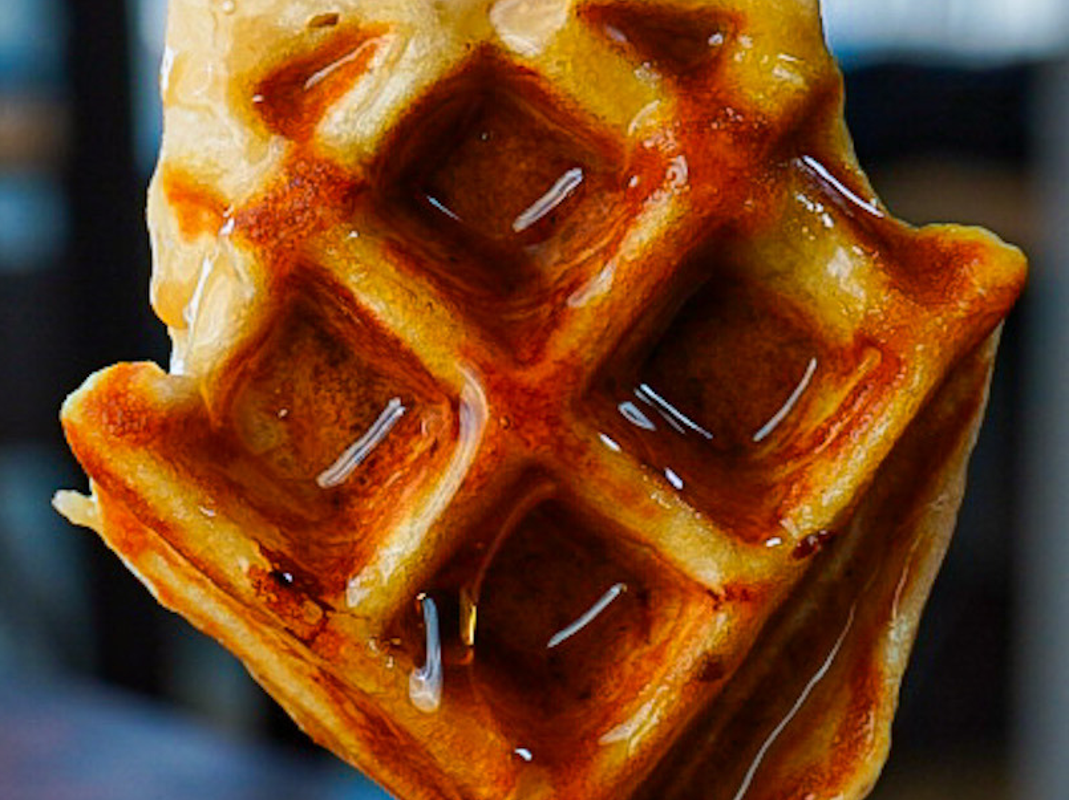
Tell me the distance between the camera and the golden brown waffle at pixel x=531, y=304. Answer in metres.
0.424
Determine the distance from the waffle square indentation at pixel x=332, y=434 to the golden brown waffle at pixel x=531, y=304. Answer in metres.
0.020
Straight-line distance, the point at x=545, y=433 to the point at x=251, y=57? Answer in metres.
0.040
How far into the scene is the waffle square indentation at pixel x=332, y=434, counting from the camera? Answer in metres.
0.421
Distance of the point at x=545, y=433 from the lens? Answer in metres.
0.409
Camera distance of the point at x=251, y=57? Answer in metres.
0.418
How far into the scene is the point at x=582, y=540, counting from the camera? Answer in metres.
0.427
